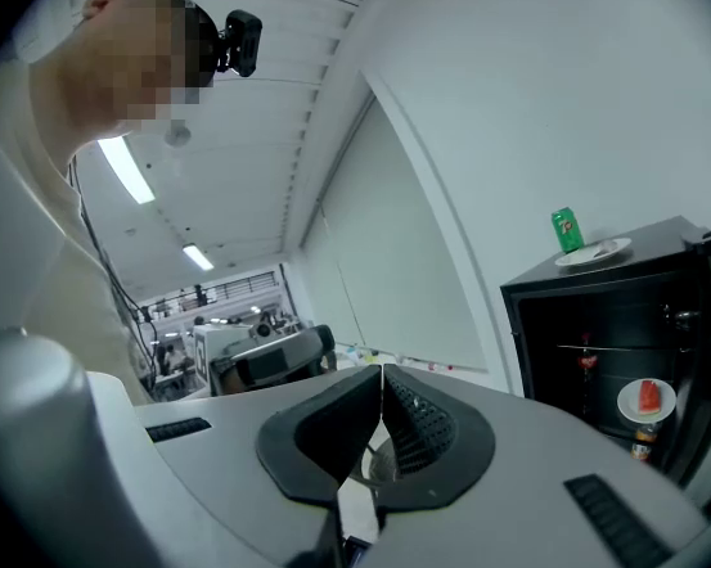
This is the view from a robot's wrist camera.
For pixel (x=241, y=260) and pixel (x=311, y=192), how much farther from the camera is the first, in m? Just the number.
=> 1.68
is pixel (x=343, y=303) more distant from the lens than pixel (x=455, y=154)
=> yes
When you look at this photo, can you tell me which of the two, pixel (x=367, y=95) or pixel (x=512, y=195), is positioned farther away from the camera that took it?
=> pixel (x=367, y=95)
Estimate the distance from the camera to pixel (x=264, y=276). I need it in m. Just the number.
=> 4.72
How far apart are pixel (x=455, y=154) and pixel (x=512, y=195) in real space, point to point, in m? Just the number.
=> 0.31
Based on this photo, what's the distance between pixel (x=241, y=260) and pixel (x=343, y=303), in m? Just the number.
=> 2.95
Compute the norm of the vector from pixel (x=367, y=95) to pixel (x=311, y=192). I need it in m. Just the number.
=> 1.44
